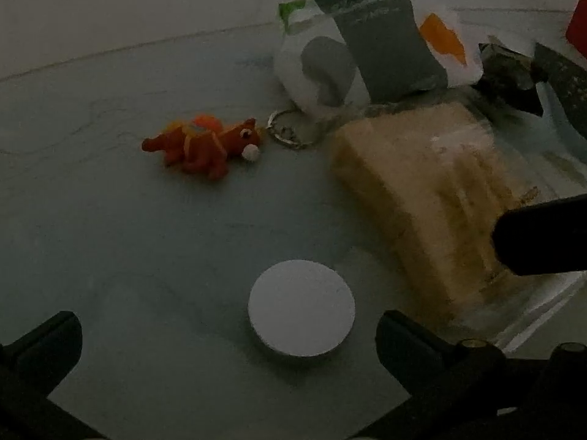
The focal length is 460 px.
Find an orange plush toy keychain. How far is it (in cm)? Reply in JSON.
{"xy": [202, 144], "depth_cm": 20.7}
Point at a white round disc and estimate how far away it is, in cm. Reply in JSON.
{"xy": [301, 307], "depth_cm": 16.0}
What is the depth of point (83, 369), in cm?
15.7
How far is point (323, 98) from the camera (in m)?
0.219
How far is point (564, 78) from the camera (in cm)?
28.4
